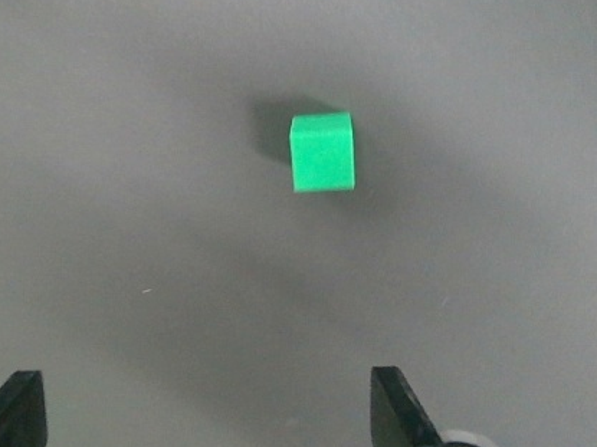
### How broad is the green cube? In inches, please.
1.4 in.

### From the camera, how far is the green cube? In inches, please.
12.3 in.

